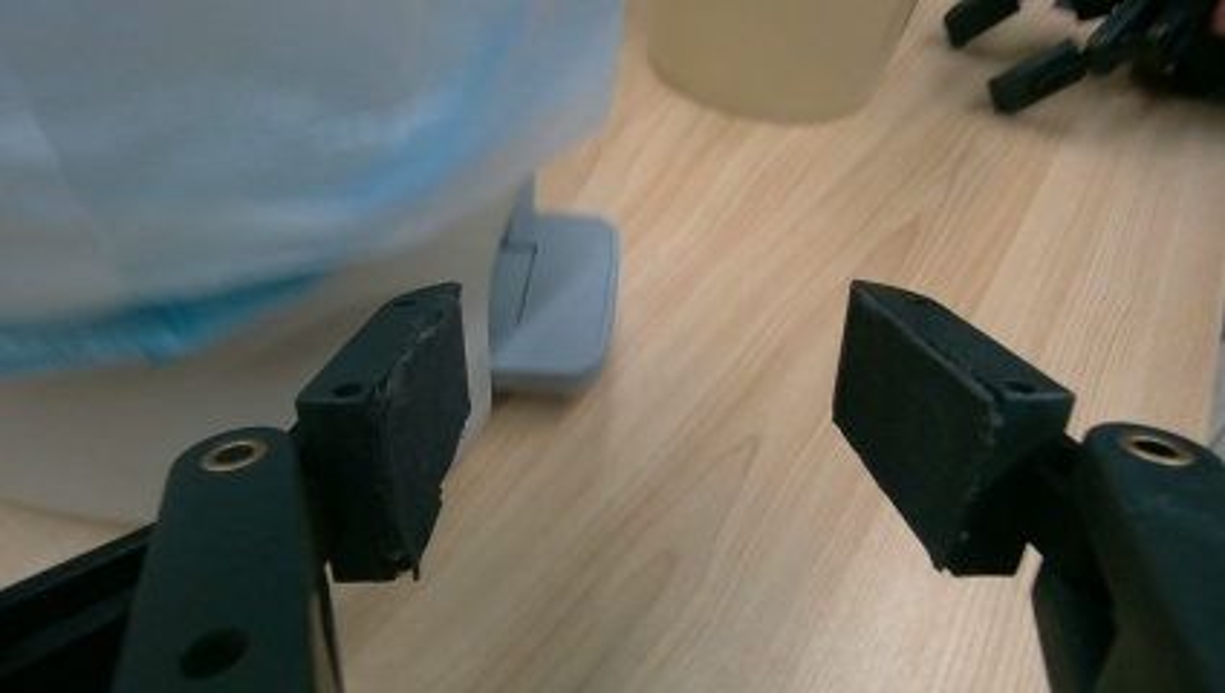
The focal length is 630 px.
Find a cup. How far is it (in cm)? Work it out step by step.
Location: (772, 59)
Opposite edges: (651, 60), (888, 60)
Size in the image = 888 − 651 = 237 px
Actual size ≈ 12.1 cm
Distance = focal length × actual size / size in the image = 630 × 12.1 / 237 = 32.2 cm
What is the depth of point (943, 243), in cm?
27.4
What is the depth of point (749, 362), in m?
0.227
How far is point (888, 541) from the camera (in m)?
0.187
